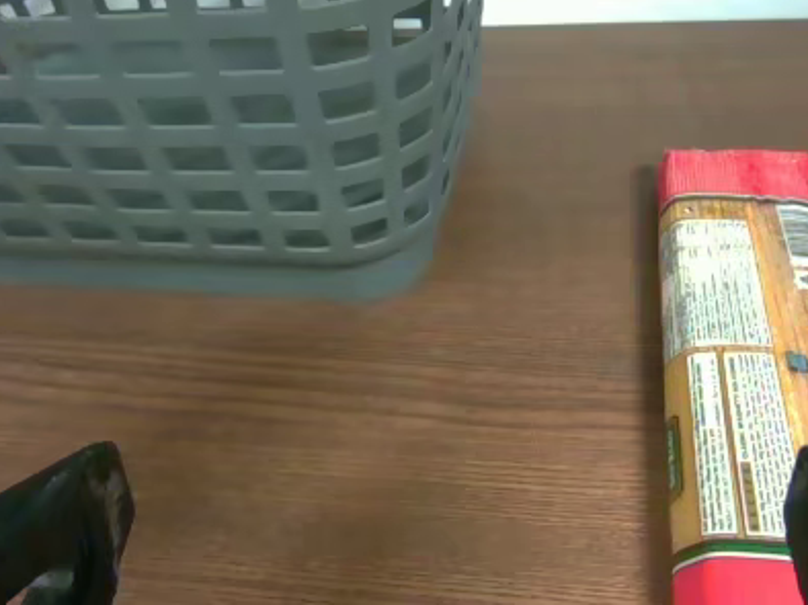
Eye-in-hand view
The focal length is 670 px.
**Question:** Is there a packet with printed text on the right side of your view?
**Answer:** Yes, there is

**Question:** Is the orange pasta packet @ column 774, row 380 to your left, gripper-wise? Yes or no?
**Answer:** No

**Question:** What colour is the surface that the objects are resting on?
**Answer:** The surface is brown.

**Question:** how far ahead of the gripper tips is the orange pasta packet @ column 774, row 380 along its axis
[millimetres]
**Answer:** 132

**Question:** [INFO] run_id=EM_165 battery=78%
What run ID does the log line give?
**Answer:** EM_165

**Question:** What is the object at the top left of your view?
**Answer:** A plastic basket

